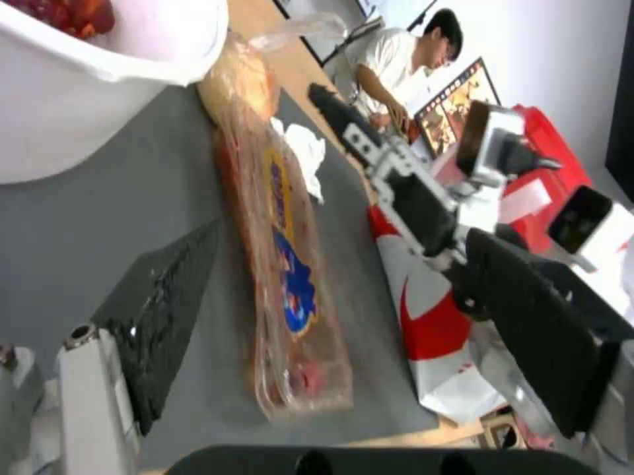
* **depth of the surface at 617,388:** 7 centimetres
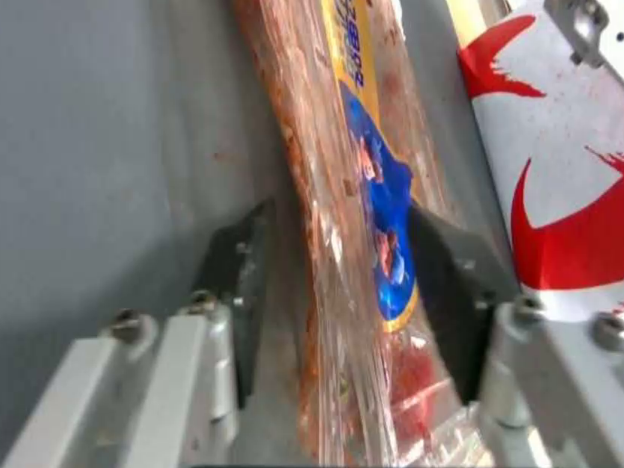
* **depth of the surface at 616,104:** 30 centimetres
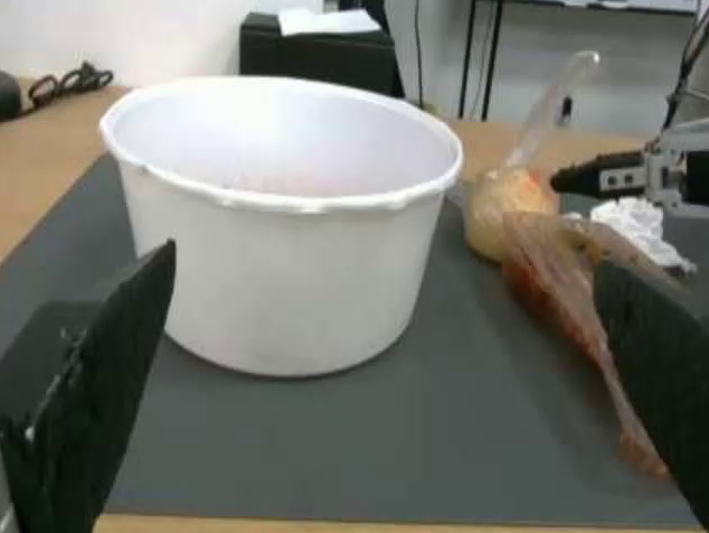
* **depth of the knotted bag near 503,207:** 45 centimetres
